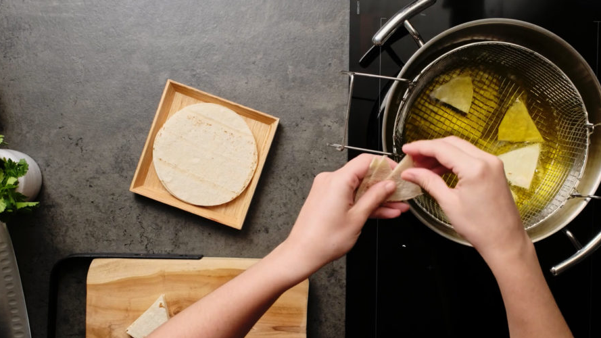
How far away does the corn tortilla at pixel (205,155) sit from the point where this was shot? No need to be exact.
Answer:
Approx. 81 cm
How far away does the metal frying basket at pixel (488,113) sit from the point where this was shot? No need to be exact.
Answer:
Approx. 73 cm
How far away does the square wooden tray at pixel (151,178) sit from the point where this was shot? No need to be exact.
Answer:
Approx. 82 cm
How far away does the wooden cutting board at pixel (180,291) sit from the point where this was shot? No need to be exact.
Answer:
Approx. 80 cm
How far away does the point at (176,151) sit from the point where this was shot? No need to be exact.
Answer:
Approx. 80 cm
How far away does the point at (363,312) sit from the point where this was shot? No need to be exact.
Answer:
Approx. 82 cm
